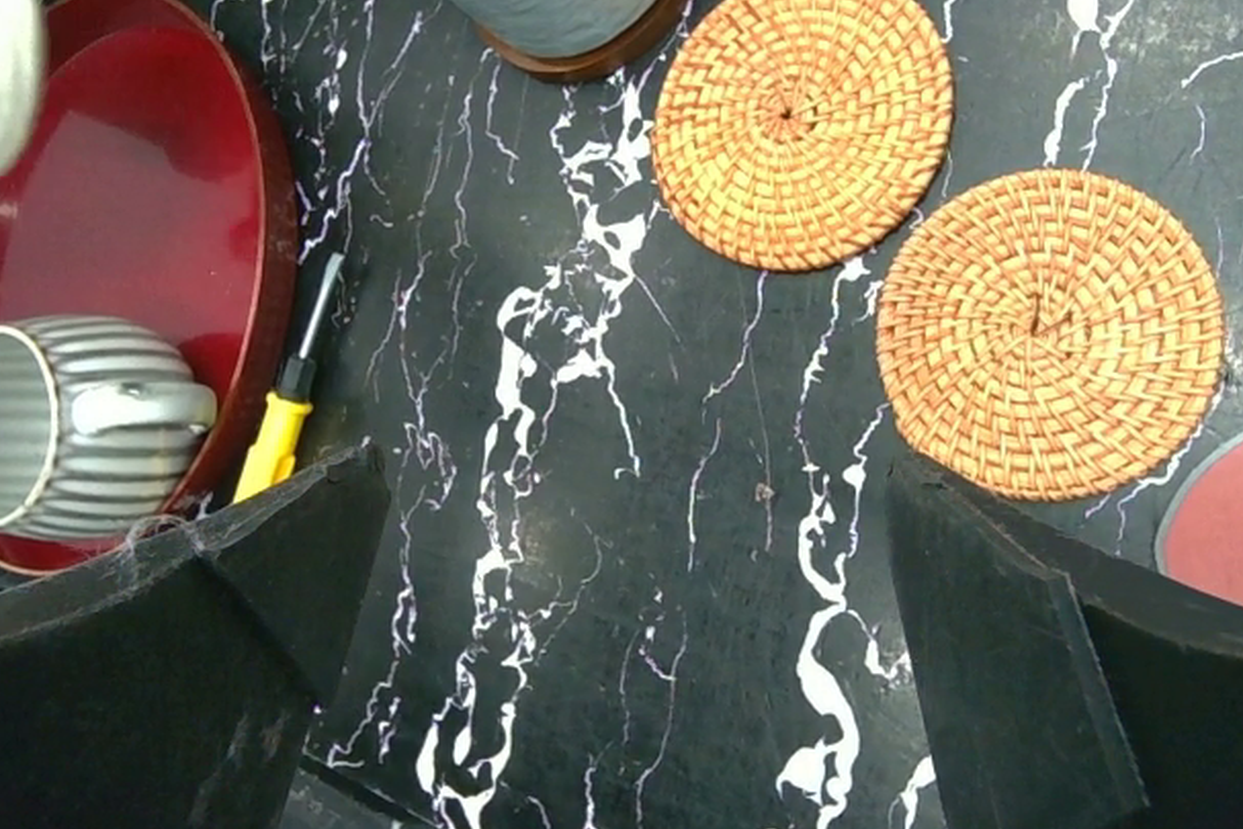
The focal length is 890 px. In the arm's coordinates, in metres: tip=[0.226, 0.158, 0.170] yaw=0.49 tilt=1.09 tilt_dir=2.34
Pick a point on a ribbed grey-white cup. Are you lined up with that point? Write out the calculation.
Ribbed grey-white cup: at (76, 408)
Going straight down, the gripper lands at: (868, 481)
Error right in the picture ≈ -0.297 m
Error up in the picture ≈ 0.032 m
Picture right, in the arm's axes = (cos(yaw), sin(yaw)) = (cos(0.49), sin(0.49)) = (0.882, 0.471)
Picture up, in the arm's axes = (-sin(yaw), cos(yaw)) = (-0.471, 0.882)
Move = error right * picture right + error up * picture up = -0.297 * (0.882, 0.471) + 0.032 * (-0.471, 0.882) = (-0.277, -0.112) m
Goal = tip + move = (0.226, 0.158) + (-0.277, -0.112) = (-0.051, 0.046) m
Length of the move = sqrt((-0.277)^2 + (-0.112)^2) = 0.299 m
Lined up (within 0.02 m)? 0.299 >= 0.02, so no
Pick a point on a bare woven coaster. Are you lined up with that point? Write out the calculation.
Bare woven coaster: at (1049, 306)
Going straight down, the gripper lands at: (868, 481)
Error right in the picture ≈ 0.058 m
Error up in the picture ≈ 0.051 m
Picture right, in the arm's axes = (cos(yaw), sin(yaw)) = (cos(0.49), sin(0.49)) = (0.882, 0.471)
Picture up, in the arm's axes = (-sin(yaw), cos(yaw)) = (-0.471, 0.882)
Move = error right * picture right + error up * picture up = 0.058 * (0.882, 0.471) + 0.051 * (-0.471, 0.882) = (0.027, 0.072) m
Goal = tip + move = (0.226, 0.158) + (0.027, 0.072) = (0.253, 0.230) m
Length of the move = sqrt(0.027^2 + 0.072^2) = 0.077 m
Lined up (within 0.02 m)? 0.077 >= 0.02, so no
